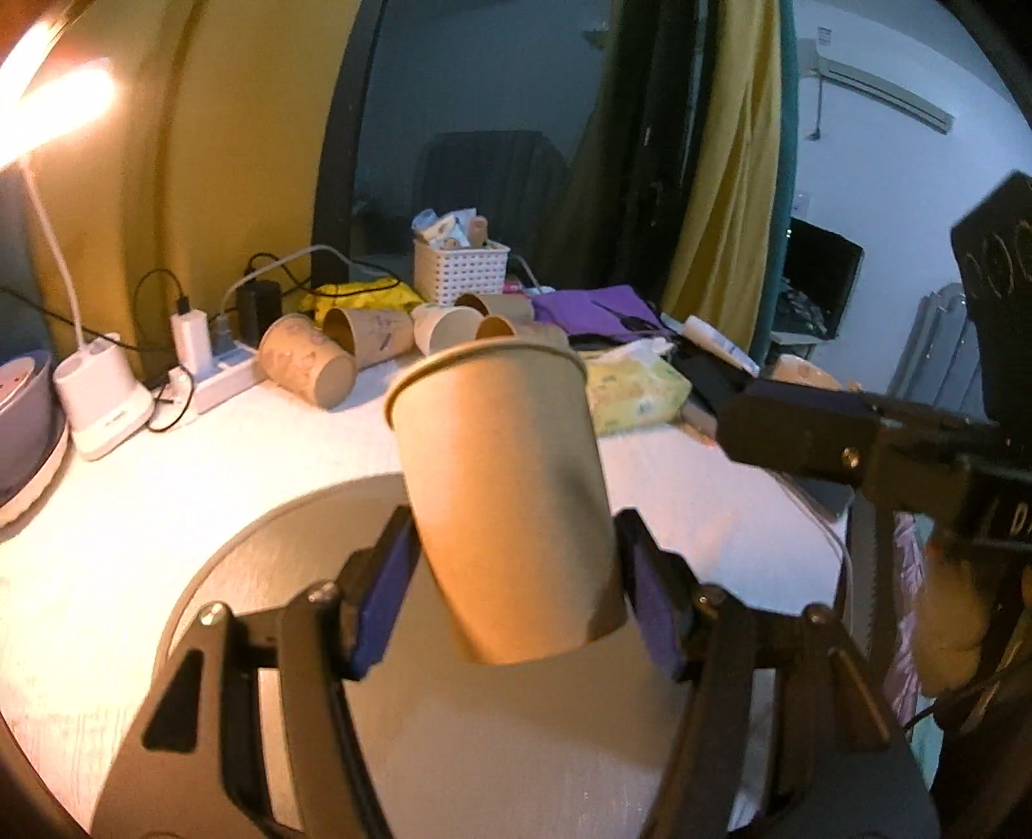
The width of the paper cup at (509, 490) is 5.2 cm.
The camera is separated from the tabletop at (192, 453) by 24.4 cm.
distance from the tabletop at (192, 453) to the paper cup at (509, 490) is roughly 30.5 cm
